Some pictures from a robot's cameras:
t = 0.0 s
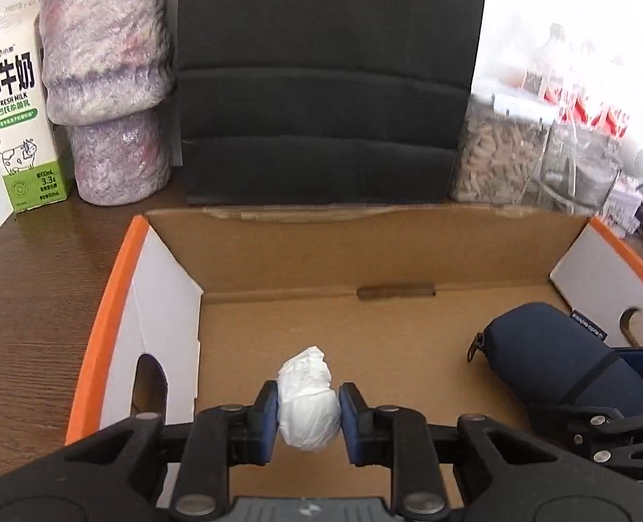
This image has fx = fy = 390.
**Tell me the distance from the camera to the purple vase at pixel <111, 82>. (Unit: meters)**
0.272

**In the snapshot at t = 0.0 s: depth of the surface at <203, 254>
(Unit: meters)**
0.229

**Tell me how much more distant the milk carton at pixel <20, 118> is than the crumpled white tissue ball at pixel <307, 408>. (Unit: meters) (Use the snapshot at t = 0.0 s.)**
0.161

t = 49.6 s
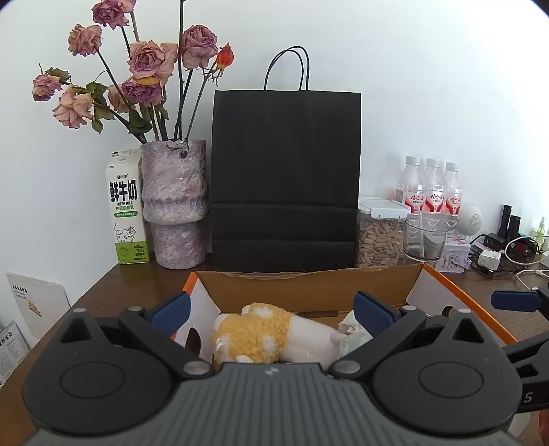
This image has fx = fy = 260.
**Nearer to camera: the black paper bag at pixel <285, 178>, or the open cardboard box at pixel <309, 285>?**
open cardboard box

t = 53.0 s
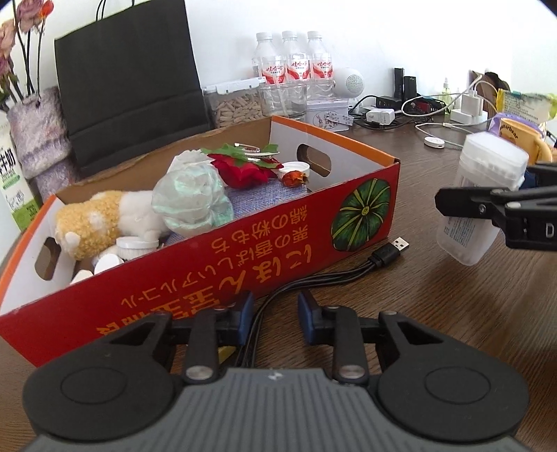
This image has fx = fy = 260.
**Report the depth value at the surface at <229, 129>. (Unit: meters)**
0.325

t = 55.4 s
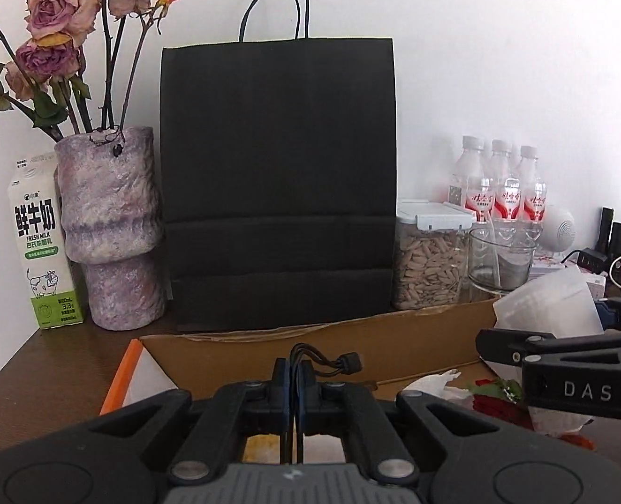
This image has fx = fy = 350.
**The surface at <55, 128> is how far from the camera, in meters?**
0.310

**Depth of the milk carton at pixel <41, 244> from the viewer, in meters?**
0.351

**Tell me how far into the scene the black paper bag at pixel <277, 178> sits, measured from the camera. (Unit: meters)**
0.365

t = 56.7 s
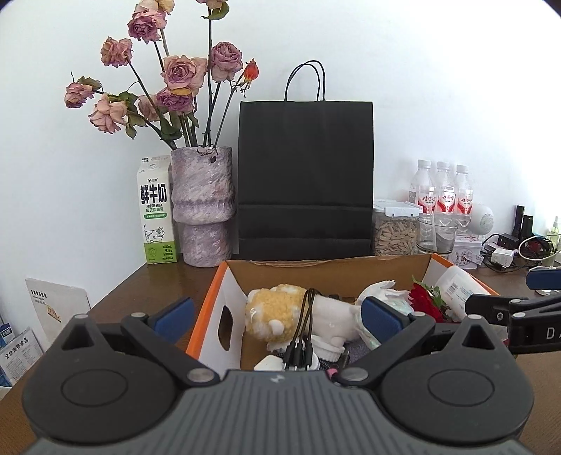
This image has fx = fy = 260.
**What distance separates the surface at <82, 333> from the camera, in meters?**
0.070

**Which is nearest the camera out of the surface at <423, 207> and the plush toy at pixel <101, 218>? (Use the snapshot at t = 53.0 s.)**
plush toy at pixel <101, 218>

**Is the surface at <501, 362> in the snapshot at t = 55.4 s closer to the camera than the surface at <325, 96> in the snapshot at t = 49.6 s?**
yes

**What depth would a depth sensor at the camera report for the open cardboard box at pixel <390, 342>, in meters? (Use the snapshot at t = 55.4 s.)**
0.280

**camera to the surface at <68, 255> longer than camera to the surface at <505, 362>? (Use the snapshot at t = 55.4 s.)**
yes

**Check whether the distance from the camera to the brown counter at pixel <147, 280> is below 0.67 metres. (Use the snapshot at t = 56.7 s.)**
yes

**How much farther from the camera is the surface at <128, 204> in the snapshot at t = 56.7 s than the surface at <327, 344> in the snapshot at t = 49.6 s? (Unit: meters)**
0.384

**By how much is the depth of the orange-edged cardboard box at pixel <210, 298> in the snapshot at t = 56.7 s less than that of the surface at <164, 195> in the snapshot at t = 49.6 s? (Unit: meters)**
0.156

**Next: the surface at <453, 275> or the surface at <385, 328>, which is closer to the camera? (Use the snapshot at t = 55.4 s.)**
surface at <385, 328>

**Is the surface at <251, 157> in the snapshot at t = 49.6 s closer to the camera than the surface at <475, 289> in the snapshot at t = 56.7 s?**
no

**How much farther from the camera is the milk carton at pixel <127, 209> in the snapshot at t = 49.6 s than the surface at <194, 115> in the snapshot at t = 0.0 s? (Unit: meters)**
0.138

